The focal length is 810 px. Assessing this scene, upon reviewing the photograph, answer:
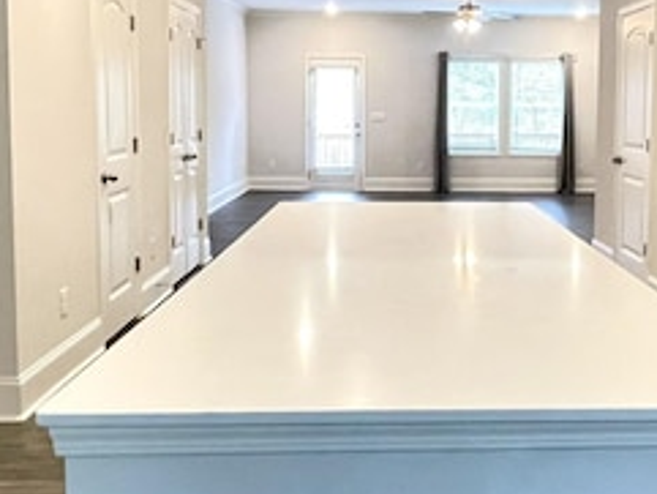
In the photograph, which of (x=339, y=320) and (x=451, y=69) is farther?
(x=451, y=69)

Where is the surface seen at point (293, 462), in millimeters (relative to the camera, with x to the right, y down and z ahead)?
(-49, 298, 1174)

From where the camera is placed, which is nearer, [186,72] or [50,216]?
[50,216]

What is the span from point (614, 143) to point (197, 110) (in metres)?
3.27

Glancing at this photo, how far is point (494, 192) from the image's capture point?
1156cm

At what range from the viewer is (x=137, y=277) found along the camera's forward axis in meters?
4.98

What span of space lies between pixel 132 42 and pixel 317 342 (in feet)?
12.2

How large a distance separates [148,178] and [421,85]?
7.06 m

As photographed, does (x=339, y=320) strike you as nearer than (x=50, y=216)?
Yes

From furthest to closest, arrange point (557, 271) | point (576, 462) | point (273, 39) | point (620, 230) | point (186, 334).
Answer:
point (273, 39)
point (620, 230)
point (557, 271)
point (186, 334)
point (576, 462)

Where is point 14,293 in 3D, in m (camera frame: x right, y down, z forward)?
(-1.27, 0.18, 3.35)

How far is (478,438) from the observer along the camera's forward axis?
116cm

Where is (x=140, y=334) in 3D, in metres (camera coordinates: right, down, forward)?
(-0.33, 0.15, 1.44)

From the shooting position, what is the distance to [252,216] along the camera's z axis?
30.2ft

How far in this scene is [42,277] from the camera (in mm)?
3604

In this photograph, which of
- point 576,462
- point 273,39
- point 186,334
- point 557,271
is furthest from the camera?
point 273,39

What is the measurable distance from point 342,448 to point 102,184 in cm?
337

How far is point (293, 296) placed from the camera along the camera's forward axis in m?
1.69

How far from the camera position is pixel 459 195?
1129 centimetres

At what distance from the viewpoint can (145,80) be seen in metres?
4.99

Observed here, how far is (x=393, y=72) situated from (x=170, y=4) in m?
6.38

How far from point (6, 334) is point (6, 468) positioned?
1.85 ft

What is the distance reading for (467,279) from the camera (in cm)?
184
